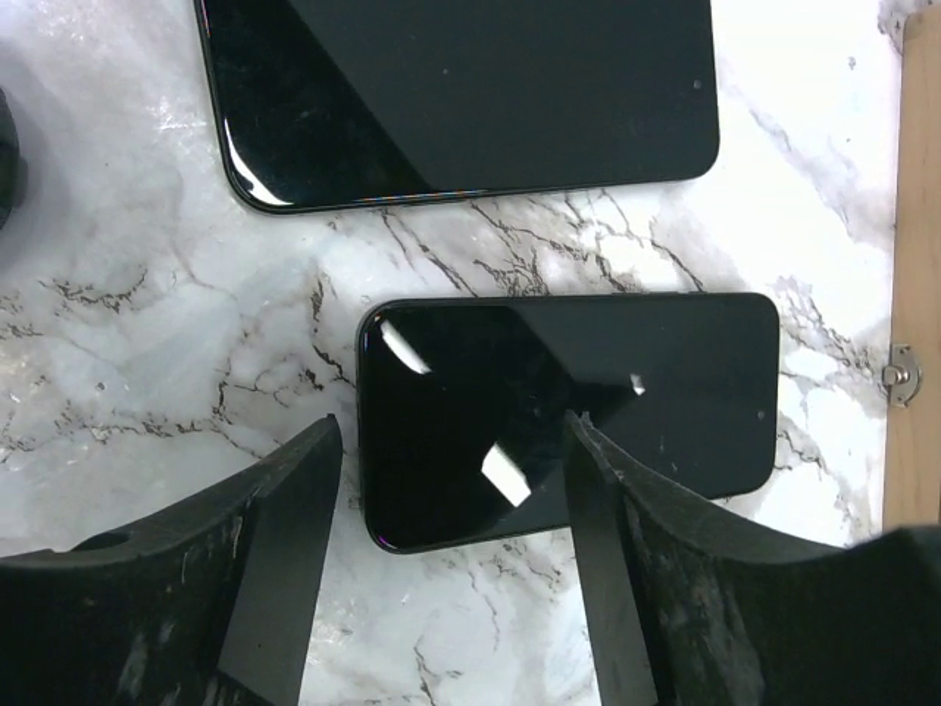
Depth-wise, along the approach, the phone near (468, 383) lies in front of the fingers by 2 cm.
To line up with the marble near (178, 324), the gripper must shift left.
